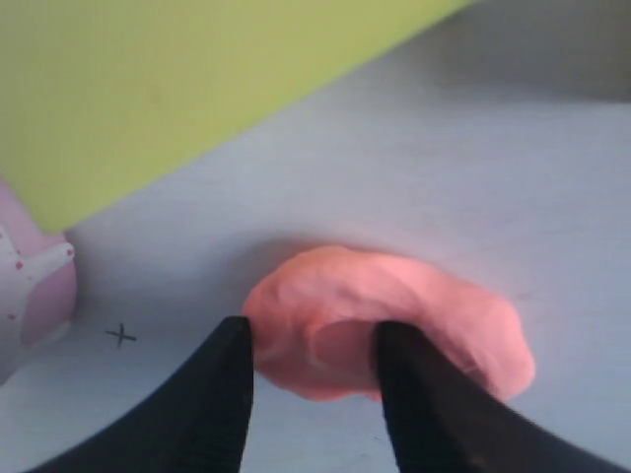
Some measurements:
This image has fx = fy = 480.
> Camera-to-point (492, 415) range? Answer in inches.
3.0 in
> How far is point (367, 358) from me, looking through this camera? Answer in inches.
4.6 in
> If I'm looking through this camera, how far away is point (575, 179)? Answer in inches.
4.1 in
